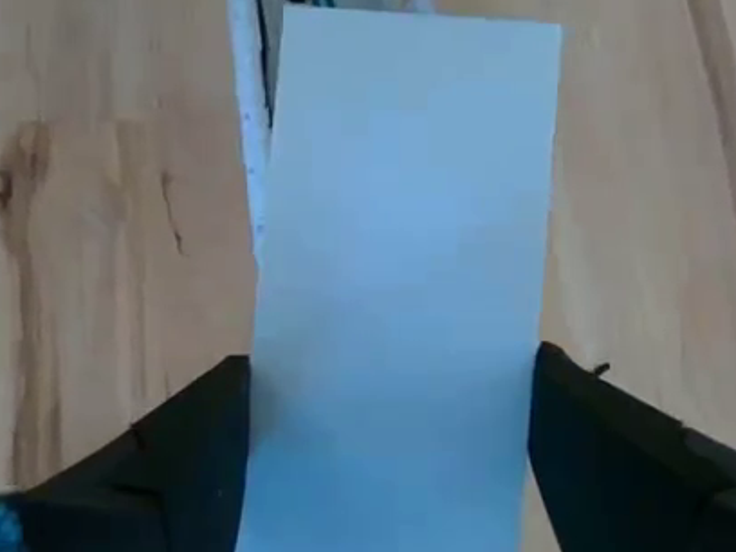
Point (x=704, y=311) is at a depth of 19.6 cm.
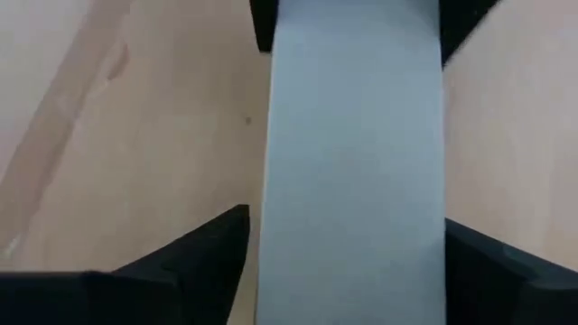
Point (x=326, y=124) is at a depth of 8.0 cm.
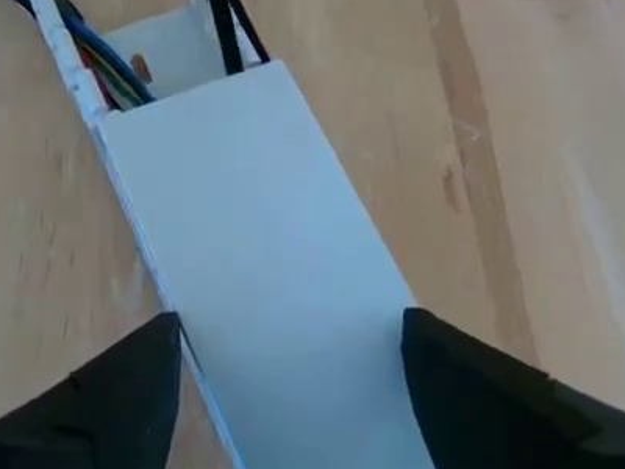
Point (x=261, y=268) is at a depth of 10.3 cm.
